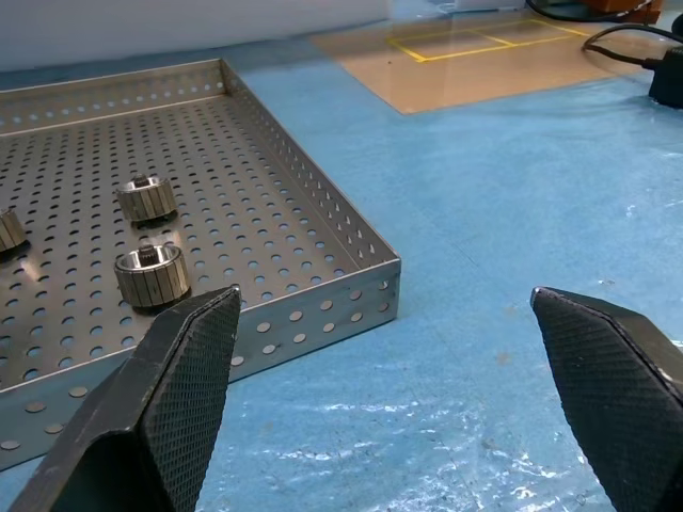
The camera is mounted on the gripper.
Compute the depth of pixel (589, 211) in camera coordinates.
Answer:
around 28.4 centimetres
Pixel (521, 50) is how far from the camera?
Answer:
around 58.7 centimetres
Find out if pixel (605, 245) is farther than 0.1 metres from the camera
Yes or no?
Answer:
yes
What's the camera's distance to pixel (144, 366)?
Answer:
around 6.6 centimetres
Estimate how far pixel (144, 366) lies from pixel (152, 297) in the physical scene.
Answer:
around 17.1 centimetres
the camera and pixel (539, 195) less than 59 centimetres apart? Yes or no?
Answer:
yes
